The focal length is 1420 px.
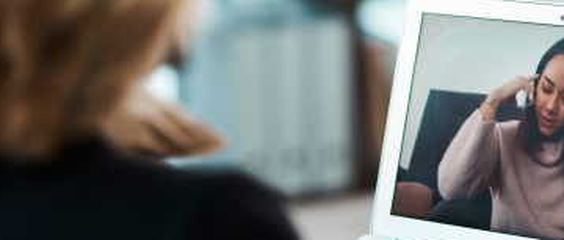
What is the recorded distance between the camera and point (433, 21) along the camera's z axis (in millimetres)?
1508

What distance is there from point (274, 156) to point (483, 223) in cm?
190

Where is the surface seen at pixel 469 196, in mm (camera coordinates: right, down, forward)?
(195, 80, 1469)

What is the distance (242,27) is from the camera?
10.6 ft

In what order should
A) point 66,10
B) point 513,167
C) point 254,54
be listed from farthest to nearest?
1. point 254,54
2. point 513,167
3. point 66,10

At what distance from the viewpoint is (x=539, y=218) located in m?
1.44

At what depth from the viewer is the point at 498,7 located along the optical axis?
1.48 m

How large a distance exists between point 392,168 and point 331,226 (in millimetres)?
1740

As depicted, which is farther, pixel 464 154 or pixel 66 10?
pixel 464 154

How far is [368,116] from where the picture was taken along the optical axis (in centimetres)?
335

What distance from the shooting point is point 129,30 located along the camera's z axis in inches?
38.1

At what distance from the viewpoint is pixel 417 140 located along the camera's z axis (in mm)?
1504

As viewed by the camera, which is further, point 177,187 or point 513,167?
point 513,167

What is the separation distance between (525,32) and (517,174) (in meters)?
0.15

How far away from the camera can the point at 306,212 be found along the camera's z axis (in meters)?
3.36

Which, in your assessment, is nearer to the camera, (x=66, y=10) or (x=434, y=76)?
(x=66, y=10)

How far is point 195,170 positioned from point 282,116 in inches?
90.3

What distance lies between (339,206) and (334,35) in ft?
1.36

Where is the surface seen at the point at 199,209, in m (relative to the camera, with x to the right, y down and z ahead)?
(-0.06, 0.06, 0.98)

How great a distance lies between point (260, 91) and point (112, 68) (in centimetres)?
231

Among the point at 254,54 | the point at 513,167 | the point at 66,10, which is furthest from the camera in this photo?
the point at 254,54

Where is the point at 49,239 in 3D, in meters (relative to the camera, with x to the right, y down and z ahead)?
(-0.16, 0.08, 0.98)

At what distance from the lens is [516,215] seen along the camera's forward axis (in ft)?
4.76
